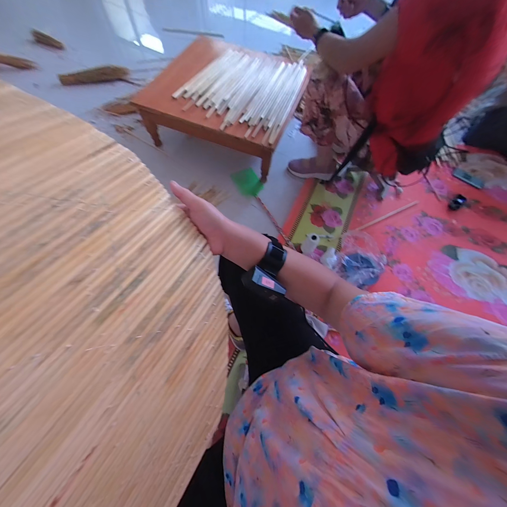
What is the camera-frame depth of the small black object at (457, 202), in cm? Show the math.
Edges: (463, 195), (449, 210)
Physical size across the line of sight ~ 9.1 cm
Size in pixels = sqrt((463 - 449)**2 + (210 - 195)**2) = 21 px
Focal length ~ 210 px
Distance = focal length * physical size / size in pixels = 210 * 9.1 / 21 = 91.0 cm
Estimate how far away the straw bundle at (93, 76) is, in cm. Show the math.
Edges: (59, 80), (129, 71)
Physical size across the line of sight ~ 43.4 cm
Size in pixels = sqrt((129 - 59)**2 + (80 - 71)**2) = 71 px
Distance = focal length * physical size / size in pixels = 210 * 43.4 / 71 = 128.4 cm
